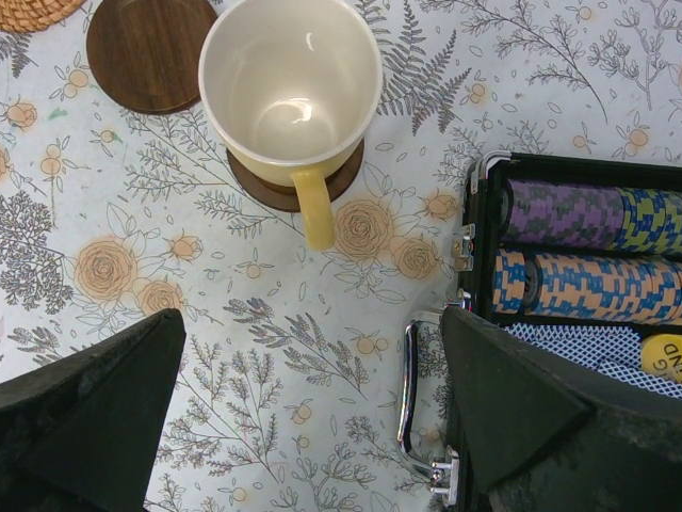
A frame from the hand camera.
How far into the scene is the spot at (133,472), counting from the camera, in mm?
roughly 107 millimeters
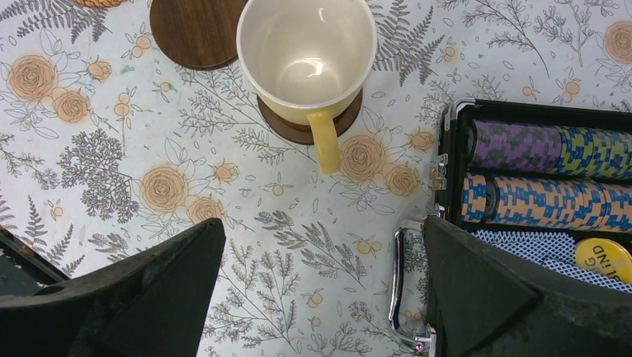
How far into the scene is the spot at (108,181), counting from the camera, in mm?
roughly 309 millimeters
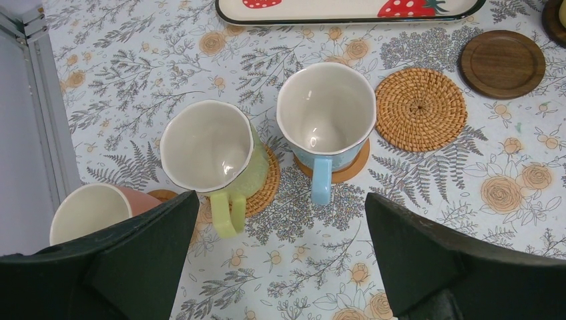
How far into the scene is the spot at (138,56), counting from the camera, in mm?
roughly 429 millimeters
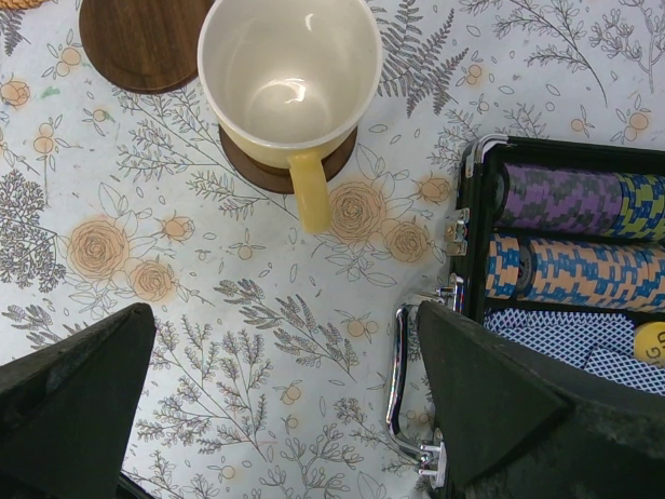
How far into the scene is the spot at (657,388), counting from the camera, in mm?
roughly 304 millimeters
